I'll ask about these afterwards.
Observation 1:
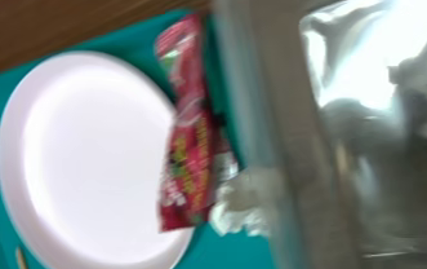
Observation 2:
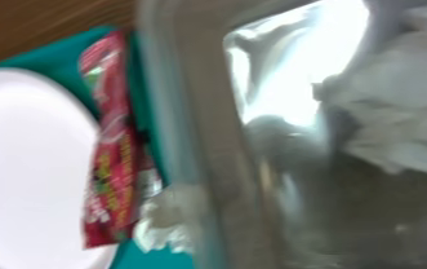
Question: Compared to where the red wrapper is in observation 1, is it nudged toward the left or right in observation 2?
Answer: left

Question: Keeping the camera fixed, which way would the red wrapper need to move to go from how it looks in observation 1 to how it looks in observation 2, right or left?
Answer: left

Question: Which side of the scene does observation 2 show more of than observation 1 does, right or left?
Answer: right

